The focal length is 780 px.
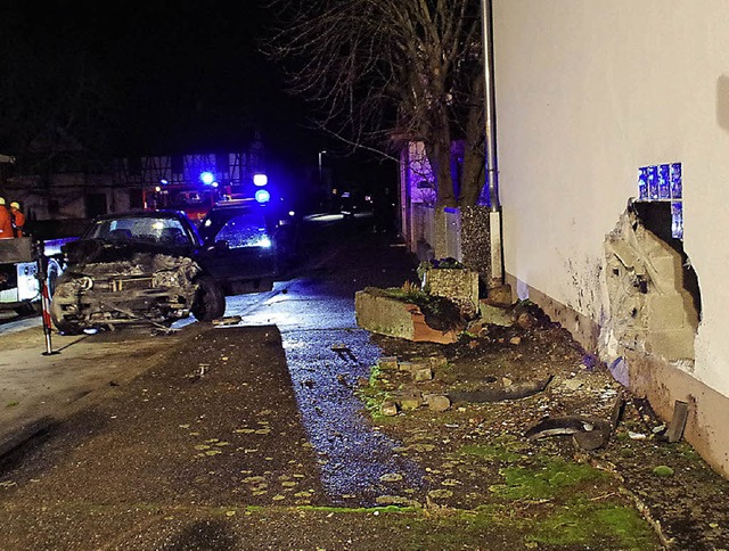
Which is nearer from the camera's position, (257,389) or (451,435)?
(451,435)

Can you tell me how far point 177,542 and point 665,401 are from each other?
3398 millimetres

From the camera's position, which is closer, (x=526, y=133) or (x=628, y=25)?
(x=628, y=25)

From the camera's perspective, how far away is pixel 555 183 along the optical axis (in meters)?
8.58

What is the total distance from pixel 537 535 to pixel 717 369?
1476 millimetres

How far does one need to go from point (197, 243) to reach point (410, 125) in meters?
6.08

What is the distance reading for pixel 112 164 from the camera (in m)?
49.2

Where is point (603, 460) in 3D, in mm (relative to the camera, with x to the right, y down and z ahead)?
(1558, 1209, 5105)

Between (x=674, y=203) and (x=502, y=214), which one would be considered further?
(x=502, y=214)

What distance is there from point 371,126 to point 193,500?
15.2 metres

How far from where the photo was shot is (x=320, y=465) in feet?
18.1

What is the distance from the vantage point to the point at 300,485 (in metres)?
5.14

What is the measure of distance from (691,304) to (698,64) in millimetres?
1606

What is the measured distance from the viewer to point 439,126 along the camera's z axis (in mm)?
16062

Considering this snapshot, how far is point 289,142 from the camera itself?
5953 cm

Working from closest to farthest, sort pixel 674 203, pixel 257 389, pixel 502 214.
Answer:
pixel 674 203 → pixel 257 389 → pixel 502 214

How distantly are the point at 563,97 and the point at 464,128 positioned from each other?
10676 millimetres

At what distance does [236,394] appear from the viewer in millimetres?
7625

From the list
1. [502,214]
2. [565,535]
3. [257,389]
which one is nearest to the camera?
[565,535]

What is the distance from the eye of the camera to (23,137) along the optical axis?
43.4 m

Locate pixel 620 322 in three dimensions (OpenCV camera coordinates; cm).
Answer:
(187, 35, 573)

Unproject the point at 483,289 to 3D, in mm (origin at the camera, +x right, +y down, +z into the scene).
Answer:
(1810, 217, 11891)

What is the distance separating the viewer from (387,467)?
541 centimetres
